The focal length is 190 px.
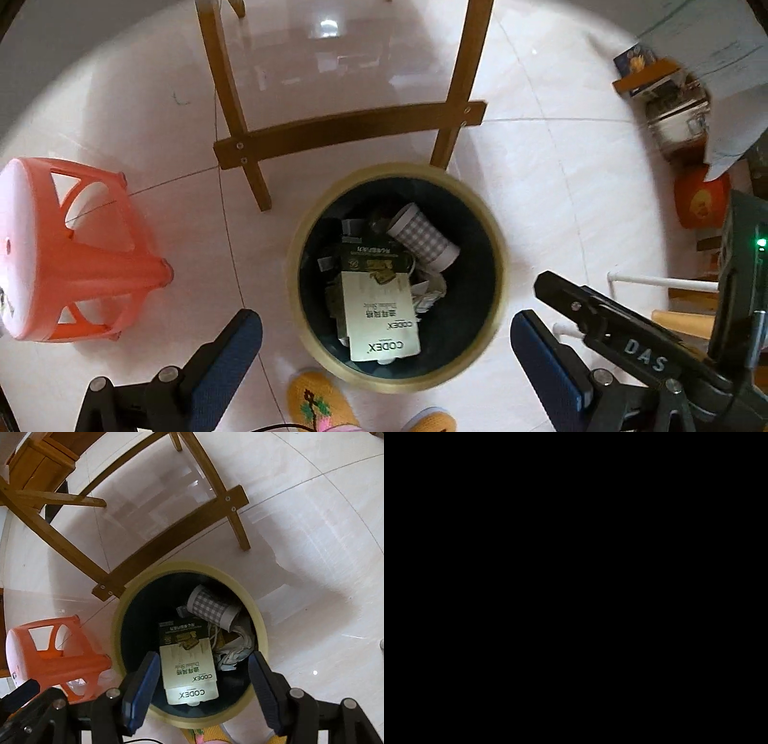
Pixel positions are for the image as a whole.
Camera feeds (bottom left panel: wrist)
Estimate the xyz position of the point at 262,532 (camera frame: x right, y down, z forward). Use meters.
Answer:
(0.177, -0.145, 0.458)

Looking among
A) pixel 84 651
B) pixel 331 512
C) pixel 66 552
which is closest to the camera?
pixel 66 552

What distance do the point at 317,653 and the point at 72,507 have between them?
1.174m

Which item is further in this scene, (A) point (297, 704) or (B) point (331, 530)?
(B) point (331, 530)

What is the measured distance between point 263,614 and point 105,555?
0.564 metres

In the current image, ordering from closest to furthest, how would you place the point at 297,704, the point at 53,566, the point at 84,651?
the point at 297,704 → the point at 84,651 → the point at 53,566

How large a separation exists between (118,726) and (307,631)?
0.444 metres

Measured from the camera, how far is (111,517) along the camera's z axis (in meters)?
0.676

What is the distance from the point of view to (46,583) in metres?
0.796

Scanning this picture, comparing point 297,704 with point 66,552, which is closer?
point 297,704

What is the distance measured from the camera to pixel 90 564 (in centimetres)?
39.4

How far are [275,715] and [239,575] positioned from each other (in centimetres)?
41.5

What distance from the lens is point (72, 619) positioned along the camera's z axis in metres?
0.631

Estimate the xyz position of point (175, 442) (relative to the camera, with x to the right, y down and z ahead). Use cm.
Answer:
(-7.0, -54.8, 56.9)

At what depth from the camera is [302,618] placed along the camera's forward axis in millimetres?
394

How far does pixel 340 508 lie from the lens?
390 millimetres

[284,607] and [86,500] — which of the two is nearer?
[284,607]

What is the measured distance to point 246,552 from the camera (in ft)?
1.523

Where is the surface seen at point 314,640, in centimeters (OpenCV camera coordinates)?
(28.6, 11.9, 37.5)

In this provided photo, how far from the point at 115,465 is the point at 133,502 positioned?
18.7cm

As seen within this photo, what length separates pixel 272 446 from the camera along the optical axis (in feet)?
1.609

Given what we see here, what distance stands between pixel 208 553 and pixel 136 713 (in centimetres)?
45.8

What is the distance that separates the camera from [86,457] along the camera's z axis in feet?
2.949
